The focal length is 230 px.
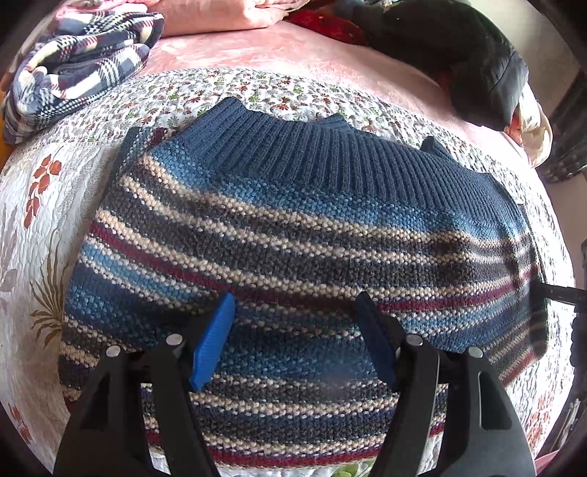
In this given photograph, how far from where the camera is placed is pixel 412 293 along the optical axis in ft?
0.401

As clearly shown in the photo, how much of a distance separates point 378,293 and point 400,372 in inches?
2.38

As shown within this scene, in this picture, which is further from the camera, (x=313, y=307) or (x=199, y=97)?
(x=199, y=97)

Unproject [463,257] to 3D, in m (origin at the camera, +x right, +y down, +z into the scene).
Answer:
(0.123, 0.011, 0.131)

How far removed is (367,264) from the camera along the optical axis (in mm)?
128

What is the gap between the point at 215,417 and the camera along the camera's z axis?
8.8 cm

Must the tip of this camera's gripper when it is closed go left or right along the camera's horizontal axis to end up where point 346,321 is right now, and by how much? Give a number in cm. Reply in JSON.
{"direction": "right", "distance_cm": 2.8}

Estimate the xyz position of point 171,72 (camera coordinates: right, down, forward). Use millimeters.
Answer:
(-184, -255, 228)

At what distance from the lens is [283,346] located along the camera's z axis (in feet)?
0.355

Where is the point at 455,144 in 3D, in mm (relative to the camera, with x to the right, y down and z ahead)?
(263, -160, 274)

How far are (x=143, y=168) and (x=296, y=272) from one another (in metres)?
0.116

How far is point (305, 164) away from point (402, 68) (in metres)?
0.519

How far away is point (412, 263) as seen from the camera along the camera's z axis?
0.131 m

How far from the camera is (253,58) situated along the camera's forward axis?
0.888 ft

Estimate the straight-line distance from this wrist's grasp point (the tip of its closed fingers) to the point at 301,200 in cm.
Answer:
6.1

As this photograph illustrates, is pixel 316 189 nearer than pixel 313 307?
No

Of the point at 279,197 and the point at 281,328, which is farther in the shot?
the point at 279,197

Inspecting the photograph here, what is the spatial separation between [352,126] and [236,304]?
0.207 metres

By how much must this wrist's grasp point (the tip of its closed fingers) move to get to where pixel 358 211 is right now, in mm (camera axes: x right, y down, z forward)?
(41, -54, 9)

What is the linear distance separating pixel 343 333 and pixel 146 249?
0.122 meters

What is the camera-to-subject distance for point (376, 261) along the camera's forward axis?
129 millimetres

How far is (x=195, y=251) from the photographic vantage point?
4.76 inches

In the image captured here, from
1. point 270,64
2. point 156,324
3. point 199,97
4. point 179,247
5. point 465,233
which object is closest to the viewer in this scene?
point 156,324

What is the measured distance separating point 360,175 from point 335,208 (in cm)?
3.6

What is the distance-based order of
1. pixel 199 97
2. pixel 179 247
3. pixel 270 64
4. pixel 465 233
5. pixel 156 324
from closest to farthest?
pixel 156 324, pixel 179 247, pixel 465 233, pixel 199 97, pixel 270 64

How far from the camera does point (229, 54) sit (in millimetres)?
270

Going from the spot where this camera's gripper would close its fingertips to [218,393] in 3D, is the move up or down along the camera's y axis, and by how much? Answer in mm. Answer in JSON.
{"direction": "down", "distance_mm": 46}
